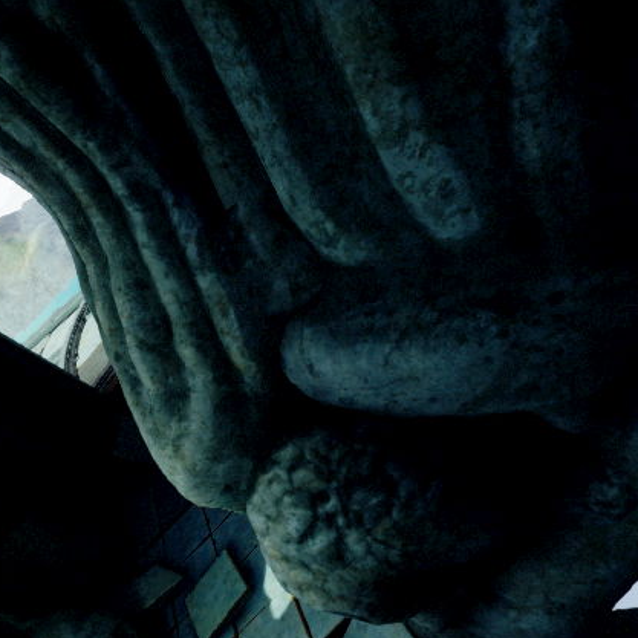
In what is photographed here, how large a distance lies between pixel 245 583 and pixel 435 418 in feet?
13.3

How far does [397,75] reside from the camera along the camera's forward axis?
157 cm

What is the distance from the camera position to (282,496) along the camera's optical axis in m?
2.43

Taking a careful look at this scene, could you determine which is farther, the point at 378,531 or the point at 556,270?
the point at 378,531

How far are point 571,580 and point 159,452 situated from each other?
100 inches

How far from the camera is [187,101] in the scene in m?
2.04

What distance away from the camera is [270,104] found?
1.79m

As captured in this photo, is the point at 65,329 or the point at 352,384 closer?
the point at 352,384

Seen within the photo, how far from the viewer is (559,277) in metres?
1.82

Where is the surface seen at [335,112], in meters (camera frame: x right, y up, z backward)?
(0.06, 0.69, -1.76)

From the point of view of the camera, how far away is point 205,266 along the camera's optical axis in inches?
90.0

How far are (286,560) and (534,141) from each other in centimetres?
223

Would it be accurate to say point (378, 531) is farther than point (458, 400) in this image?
Yes

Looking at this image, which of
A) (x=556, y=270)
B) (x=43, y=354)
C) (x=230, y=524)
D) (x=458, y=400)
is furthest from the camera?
(x=43, y=354)

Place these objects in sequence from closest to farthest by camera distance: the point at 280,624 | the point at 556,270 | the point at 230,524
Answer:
the point at 556,270, the point at 280,624, the point at 230,524

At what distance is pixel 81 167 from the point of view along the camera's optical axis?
2308mm

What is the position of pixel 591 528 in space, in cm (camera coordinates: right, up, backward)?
(156, -120, -259)

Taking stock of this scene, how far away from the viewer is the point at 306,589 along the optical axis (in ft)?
8.12

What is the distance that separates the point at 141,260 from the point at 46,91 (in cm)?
73

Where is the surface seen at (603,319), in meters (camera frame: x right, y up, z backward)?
(1.11, -0.01, -1.85)

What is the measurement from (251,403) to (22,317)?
5827cm

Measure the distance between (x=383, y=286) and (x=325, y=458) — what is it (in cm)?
91

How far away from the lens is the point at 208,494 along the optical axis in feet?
9.24
